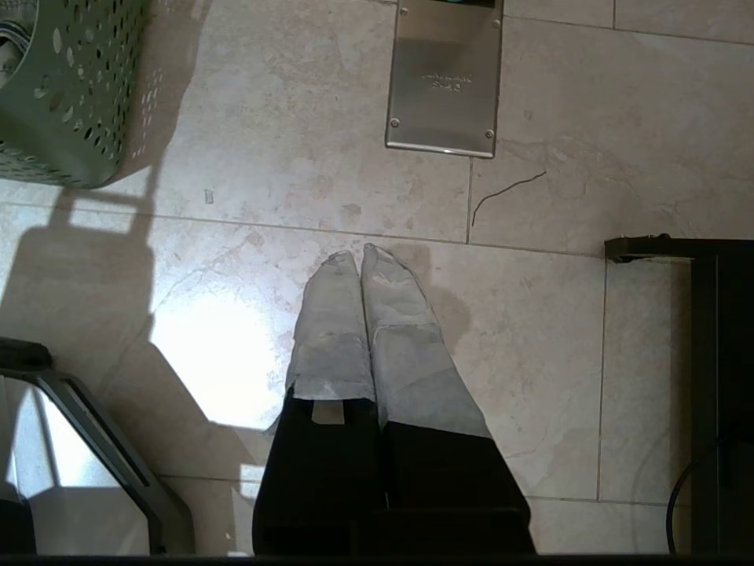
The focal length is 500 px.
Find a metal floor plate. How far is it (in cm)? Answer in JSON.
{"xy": [445, 53], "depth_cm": 71.5}
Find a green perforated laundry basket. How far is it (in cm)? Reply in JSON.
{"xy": [41, 136], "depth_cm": 46.4}
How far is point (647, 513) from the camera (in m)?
0.718
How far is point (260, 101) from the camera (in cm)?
70.1
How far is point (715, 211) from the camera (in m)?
0.728
